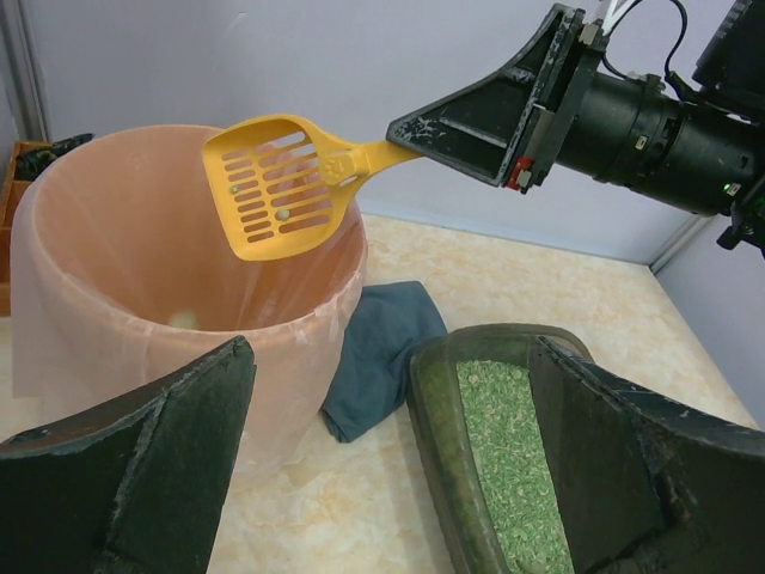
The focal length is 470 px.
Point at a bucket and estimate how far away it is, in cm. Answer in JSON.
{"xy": [121, 250], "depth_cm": 38.8}
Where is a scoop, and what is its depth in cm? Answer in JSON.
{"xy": [285, 178], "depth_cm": 35.3}
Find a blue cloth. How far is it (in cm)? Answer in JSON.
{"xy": [397, 317], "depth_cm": 62.8}
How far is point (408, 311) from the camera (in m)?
0.65
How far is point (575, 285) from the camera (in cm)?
89.2
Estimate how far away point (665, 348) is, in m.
0.85
